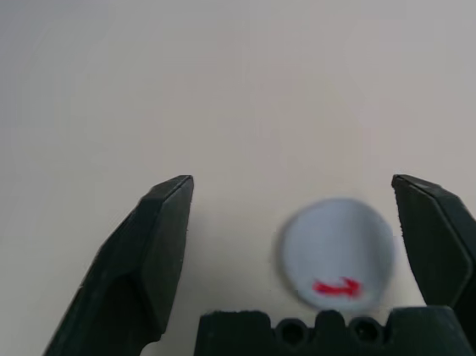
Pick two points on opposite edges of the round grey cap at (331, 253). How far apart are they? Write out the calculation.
Real span ≈ 5.0 cm
Endpoints: (276, 246), (394, 262)
Apparent span = √((394 − 276)² + (262 − 246)²) = 119 px
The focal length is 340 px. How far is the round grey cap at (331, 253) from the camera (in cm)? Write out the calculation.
Distance from the camera = focal length × real span / apparent span = 340 × 5.0 / 119 = 14.3 cm
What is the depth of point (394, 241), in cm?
13.7
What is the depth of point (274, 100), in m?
0.204
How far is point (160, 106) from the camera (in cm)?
23.6
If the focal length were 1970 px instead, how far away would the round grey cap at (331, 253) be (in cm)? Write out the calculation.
Distance from the camera = focal length × real span / apparent span = 1970 × 5.0 / 119 = 82.8 cm
